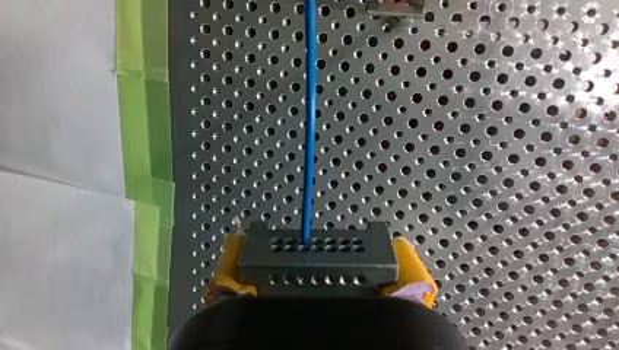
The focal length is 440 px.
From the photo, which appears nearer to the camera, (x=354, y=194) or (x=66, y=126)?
(x=354, y=194)

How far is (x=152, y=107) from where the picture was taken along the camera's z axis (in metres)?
0.400

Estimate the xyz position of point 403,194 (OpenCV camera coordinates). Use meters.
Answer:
(0.080, 0.006, 0.380)

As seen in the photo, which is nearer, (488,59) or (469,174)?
(488,59)

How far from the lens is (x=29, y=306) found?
1.707ft

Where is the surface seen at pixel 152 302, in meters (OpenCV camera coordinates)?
(-0.167, 0.122, 0.464)

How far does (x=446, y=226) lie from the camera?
1.234 feet

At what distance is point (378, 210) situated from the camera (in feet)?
1.274

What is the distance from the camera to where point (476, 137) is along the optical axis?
1.148 feet

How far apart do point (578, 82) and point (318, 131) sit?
19.9 centimetres

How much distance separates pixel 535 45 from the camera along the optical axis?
1.059ft

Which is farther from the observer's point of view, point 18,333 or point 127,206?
point 18,333

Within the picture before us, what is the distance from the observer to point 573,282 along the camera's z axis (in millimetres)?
368

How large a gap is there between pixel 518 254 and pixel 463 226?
5.3 cm

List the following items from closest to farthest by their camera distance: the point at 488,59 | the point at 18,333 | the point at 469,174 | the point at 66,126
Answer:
the point at 488,59 → the point at 469,174 → the point at 66,126 → the point at 18,333

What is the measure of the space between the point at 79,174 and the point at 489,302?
1.335 ft

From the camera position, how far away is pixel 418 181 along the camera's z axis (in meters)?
0.373

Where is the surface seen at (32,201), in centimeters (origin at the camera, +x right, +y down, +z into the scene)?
(-29.3, 1.5, 46.4)

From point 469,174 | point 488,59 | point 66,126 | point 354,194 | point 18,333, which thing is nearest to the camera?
point 488,59

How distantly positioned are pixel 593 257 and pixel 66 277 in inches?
20.42

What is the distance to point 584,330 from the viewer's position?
1.239 ft

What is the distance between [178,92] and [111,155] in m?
0.097

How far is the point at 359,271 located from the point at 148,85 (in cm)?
34.4
